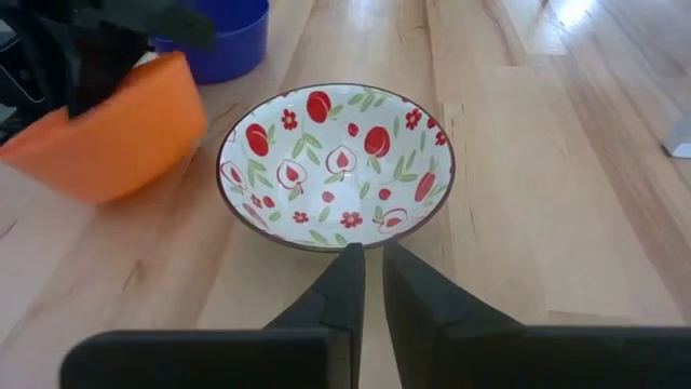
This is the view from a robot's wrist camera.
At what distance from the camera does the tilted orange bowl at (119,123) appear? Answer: 7.2 inches
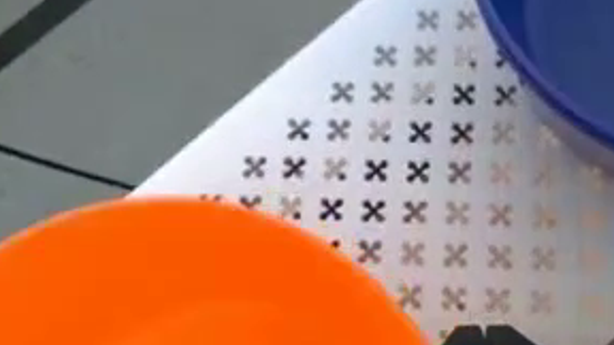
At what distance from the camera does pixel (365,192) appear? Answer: 7.3 inches
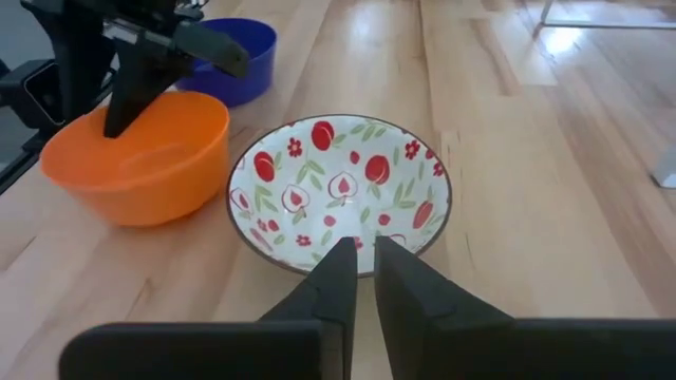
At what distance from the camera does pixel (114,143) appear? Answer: 10.3 inches
